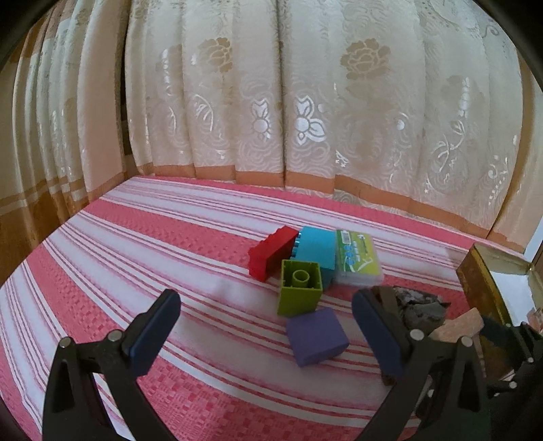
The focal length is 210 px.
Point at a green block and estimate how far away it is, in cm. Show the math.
Location: (300, 288)
Edges: (280, 287), (322, 292)
Size in the image = sqrt((322 - 280)^2 + (292 - 287)^2) = 42 px
True size: about 3.2 cm
Depth = focal length * true size / size in the image = 210 * 3.2 / 42 = 16.0 cm
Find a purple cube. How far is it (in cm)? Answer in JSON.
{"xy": [316, 336], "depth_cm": 13.6}
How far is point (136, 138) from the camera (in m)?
0.400
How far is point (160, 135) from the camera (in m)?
0.371
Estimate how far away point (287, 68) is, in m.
0.238
